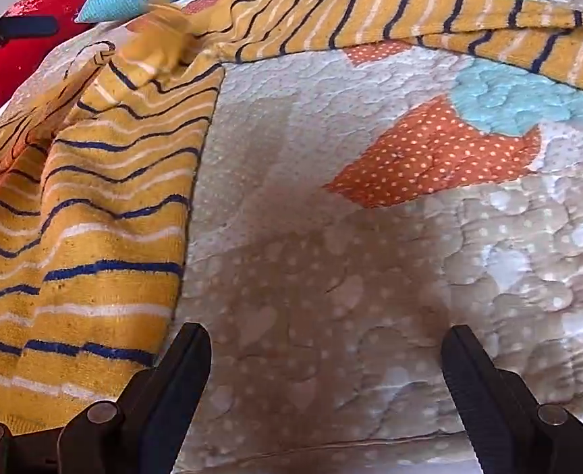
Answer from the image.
Operator: Depth reading at the point at 295,421 (m)? Just the number.
Robot: 0.129
Operator: Depth reading at the point at 391,420 (m)? Just the number.
Robot: 0.118
Operator: Depth reading at the point at 558,94 (m)? Just the number.
Robot: 0.177
Operator: Depth reading at the point at 312,337 (m)? Just the number.
Robot: 0.146
Operator: Depth reading at the point at 322,221 (m)? Just the number.
Robot: 0.178
Operator: Depth reading at the point at 397,317 (m)? Just the number.
Robot: 0.139
Operator: Estimate the distance from the camera to the point at 289,44. (in m) Just the number.
Robot: 0.297
